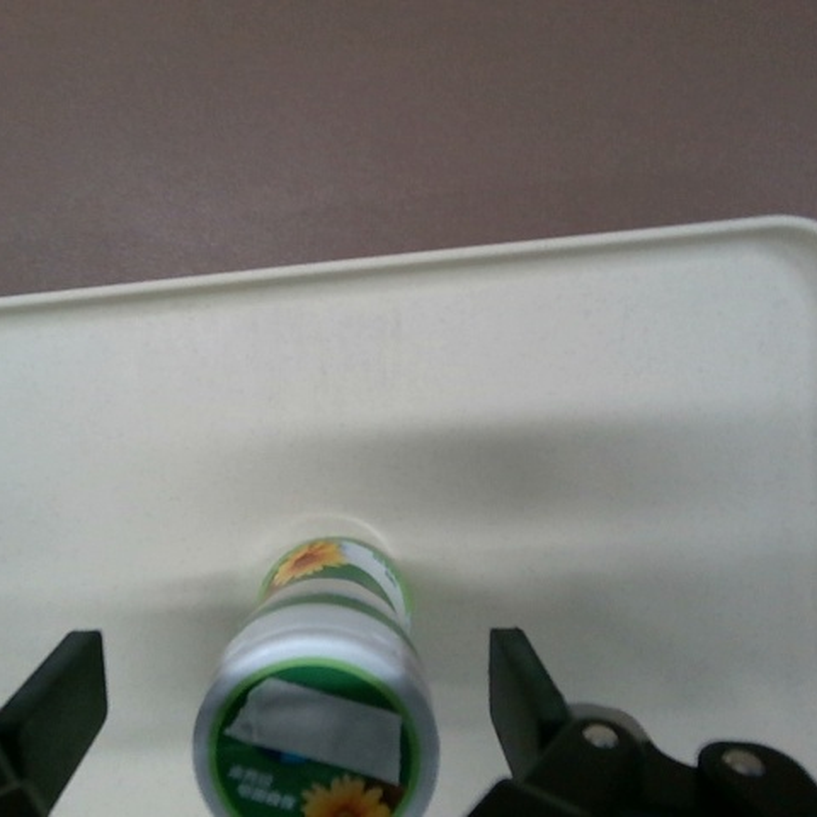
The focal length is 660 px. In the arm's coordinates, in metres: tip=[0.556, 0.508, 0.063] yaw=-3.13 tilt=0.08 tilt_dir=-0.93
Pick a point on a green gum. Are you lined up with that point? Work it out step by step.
Green gum: at (320, 705)
Where the gripper would land: (300, 634)
Offset right in the image ≈ 0.006 m
Offset up in the image ≈ -0.009 m
Image right, in the arm's axes = (cos(yaw), sin(yaw)) = (cos(-3.13), sin(-3.13)) = (-1.000, -0.012)
Image up, in the arm's axes = (-sin(yaw), cos(yaw)) = (0.012, -1.000)
Move = offset right * image right + offset up * image up = 0.006 * (-1.000, -0.012) + (-0.009) * (0.012, -1.000) = (-0.006, 0.009) m
New position = tip + move = (0.556, 0.508) + (-0.006, 0.009) = (0.550, 0.517) m
Distance to move = sqrt((-0.006)^2 + 0.009^2) = 0.011 m
Lined up (within 0.02 m)? 0.011 < 0.02, so yes
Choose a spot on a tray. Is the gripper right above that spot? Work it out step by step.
Tray: at (46, 443)
Where the gripper would land: (300, 634)
Offset right in the image ≈ -0.095 m
Offset up in the image ≈ 0.039 m
Image right, in the arm's axes = (cos(yaw), sin(yaw)) = (cos(-3.13), sin(-3.13)) = (-1.000, -0.012)
Image up, in the arm's axes = (-sin(yaw), cos(yaw)) = (0.012, -1.000)
Move = offset right * image right + offset up * image up = -0.095 * (-1.000, -0.012) + 0.039 * (0.012, -1.000) = (0.095, -0.038) m
New position = tip + move = (0.556, 0.508) + (0.095, -0.038) = (0.651, 0.470) m
Distance to move = sqrt(0.095^2 + (-0.038)^2) = 0.102 m
Lined up (within 0.02 m)? 0.102 >= 0.02, so no
